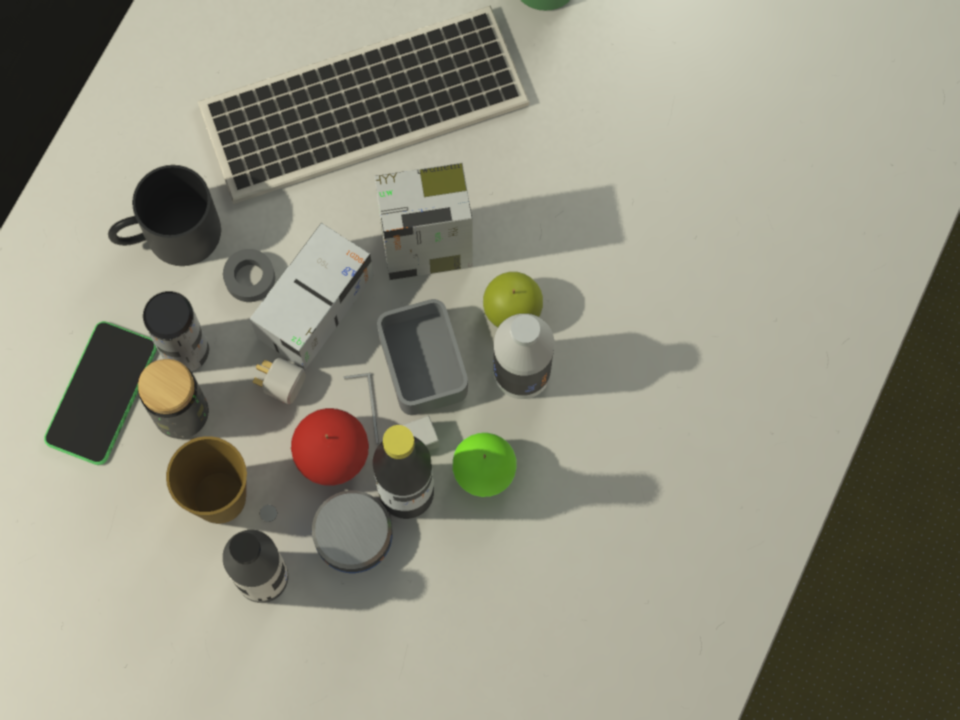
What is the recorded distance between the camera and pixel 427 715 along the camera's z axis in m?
2.03

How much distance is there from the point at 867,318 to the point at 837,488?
0.653 ft

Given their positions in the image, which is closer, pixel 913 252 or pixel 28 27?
pixel 913 252

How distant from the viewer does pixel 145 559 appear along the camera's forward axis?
207.5 cm

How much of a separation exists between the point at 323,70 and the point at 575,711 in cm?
78.0

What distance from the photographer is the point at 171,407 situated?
200.3 centimetres

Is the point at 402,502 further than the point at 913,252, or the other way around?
the point at 913,252

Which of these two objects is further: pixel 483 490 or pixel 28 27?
pixel 28 27

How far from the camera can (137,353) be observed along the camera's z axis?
213.2 centimetres

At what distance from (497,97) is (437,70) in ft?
0.25

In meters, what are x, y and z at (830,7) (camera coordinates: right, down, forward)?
(0.411, -0.413, 2.263)

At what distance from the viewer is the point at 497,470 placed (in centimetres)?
204.3

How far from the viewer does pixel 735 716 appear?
2.03 metres

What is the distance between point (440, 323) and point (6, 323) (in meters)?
0.48

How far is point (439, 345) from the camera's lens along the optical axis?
2141 mm

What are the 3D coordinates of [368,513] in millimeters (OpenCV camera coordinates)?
(-119, 163, 2054)

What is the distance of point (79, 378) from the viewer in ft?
6.97
